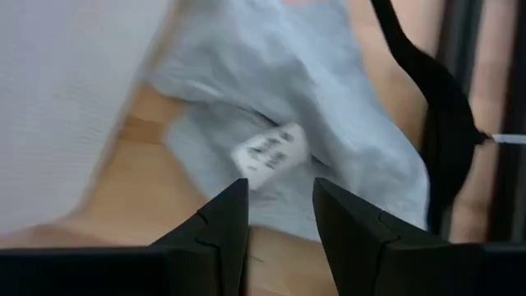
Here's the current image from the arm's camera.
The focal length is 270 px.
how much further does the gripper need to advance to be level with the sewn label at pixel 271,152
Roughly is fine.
Looks like 0.07 m.
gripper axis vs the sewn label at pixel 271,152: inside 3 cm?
Yes
